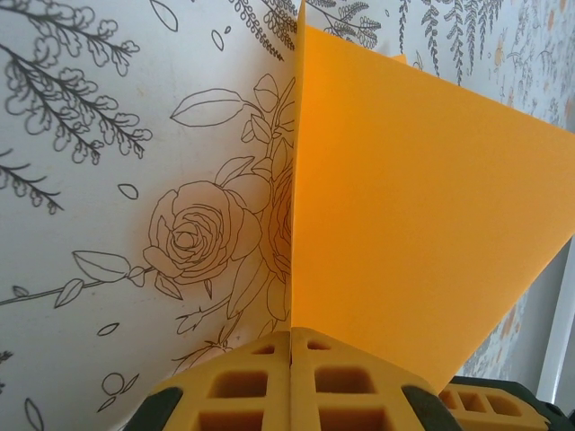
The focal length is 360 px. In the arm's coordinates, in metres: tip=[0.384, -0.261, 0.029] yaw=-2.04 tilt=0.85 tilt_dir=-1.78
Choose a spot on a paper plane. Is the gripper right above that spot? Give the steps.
Paper plane: at (404, 215)
Spot straight below the gripper: (245, 323)
Gap right in the picture: about 0.037 m
Gap up in the picture: about 0.030 m
Picture right, in the arm's axes = (cos(yaw), sin(yaw)) = (cos(-2.04), sin(-2.04)) = (-0.452, -0.892)
Picture up, in the arm's axes = (-sin(yaw), cos(yaw)) = (0.892, -0.452)
Move = gap right * picture right + gap up * picture up = 0.037 * (-0.452, -0.892) + 0.030 * (0.892, -0.452) = (0.010, -0.047) m
Goal = tip + move = (0.384, -0.261) + (0.010, -0.047) = (0.394, -0.308) m
Length of the move = sqrt(0.010^2 + (-0.047)^2) = 0.048 m
Lined up (within 0.02 m)? 0.048 >= 0.02, so no
